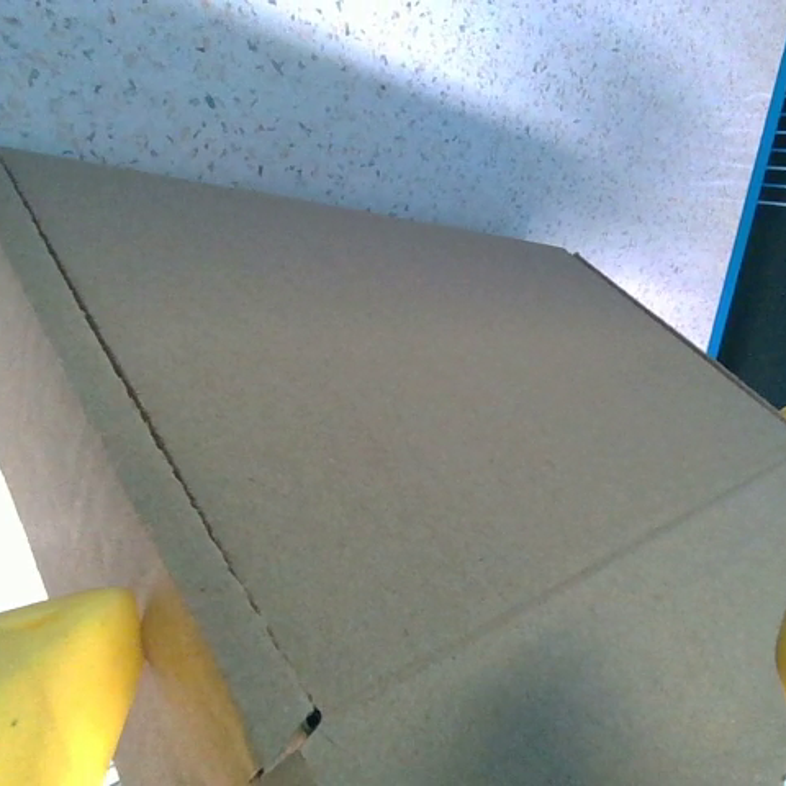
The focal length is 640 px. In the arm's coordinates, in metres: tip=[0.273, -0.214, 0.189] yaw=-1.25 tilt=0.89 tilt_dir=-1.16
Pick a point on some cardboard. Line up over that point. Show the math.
Cardboard: at (411, 487)
Going straight down, the gripper lands at: (363, 568)
Error right in the image ≈ 0.025 m
Error up in the image ≈ -0.001 m
Image right, in the arm's axes = (cos(yaw), sin(yaw)) = (cos(-1.25), sin(-1.25)) = (0.315, -0.949)
Image up, in the arm's axes = (-sin(yaw), cos(yaw)) = (0.949, 0.315)
Move = error right · image right + error up · image up = 0.025 · (0.315, -0.949) + (-0.001) · (0.949, 0.315) = (0.007, -0.024) m
Target = tip + move = (0.273, -0.214) + (0.007, -0.024) = (0.280, -0.238) m
Distance to move = √(0.007² + (-0.024)²) = 0.025 m
Lined up already (within 0.02 m)? 0.025 ≥ 0.02, so no
